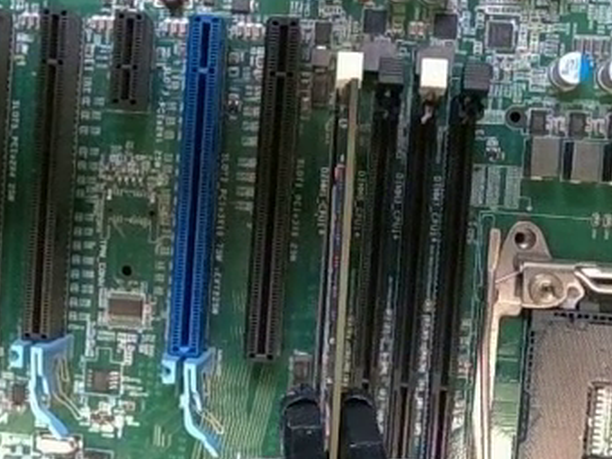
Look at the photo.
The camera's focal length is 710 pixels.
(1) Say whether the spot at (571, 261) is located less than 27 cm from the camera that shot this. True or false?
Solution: true
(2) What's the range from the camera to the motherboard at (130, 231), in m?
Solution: Maybe 0.195 m.
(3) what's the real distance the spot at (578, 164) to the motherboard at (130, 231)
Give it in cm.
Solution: About 12.0 cm.
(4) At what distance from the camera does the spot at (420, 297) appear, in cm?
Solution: Close to 18.9 cm.
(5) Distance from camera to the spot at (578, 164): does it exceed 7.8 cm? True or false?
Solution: true
